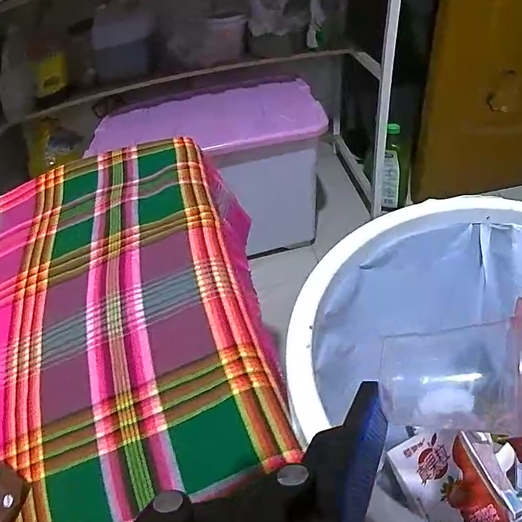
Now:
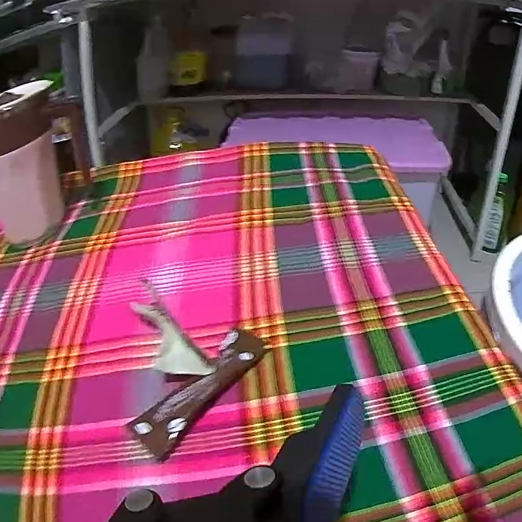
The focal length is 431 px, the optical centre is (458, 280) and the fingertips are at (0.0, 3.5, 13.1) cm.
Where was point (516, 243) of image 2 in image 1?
[348, 243]
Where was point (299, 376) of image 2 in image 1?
out of view
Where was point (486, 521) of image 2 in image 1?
out of view
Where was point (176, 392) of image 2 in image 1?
out of view
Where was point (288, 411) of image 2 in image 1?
out of view
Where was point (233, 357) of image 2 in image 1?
out of view
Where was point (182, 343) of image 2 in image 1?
out of view
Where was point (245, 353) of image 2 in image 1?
[8, 496]
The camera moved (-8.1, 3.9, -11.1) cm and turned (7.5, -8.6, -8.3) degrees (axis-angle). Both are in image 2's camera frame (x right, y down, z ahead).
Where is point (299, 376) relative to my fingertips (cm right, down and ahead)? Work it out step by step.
Match in image 1: out of view, so can't triangulate
Depth by eye: about 22.3 cm
Right of the camera: about -8.8 cm
Down from the camera: about 5.3 cm
Offset = (right, down, depth) - fingertips = (-8.8, 5.3, 22.3) - (0.0, 3.5, 13.1) = (-8.8, 1.8, 9.2) cm
Would closing now pinch that exact spot? no
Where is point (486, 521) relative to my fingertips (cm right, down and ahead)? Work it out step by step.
Match in image 1: out of view, so can't triangulate
Depth by eye: about 17.7 cm
Right of the camera: about 1.3 cm
Down from the camera: about 11.1 cm
Offset = (right, down, depth) - fingertips = (1.3, 11.1, 17.7) - (0.0, 3.5, 13.1) = (1.3, 7.6, 4.6) cm
Would closing now pinch that exact spot? no
